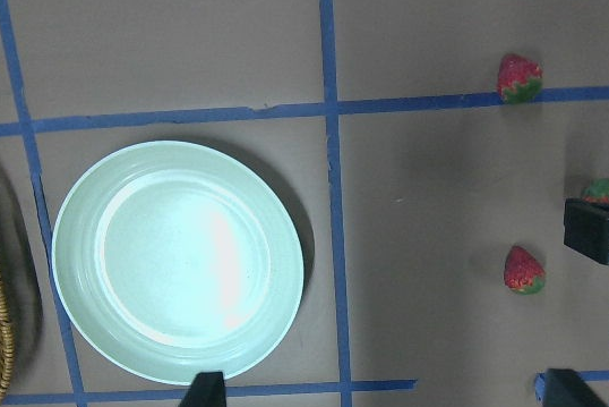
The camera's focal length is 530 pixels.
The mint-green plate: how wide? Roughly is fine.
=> 20 centimeters
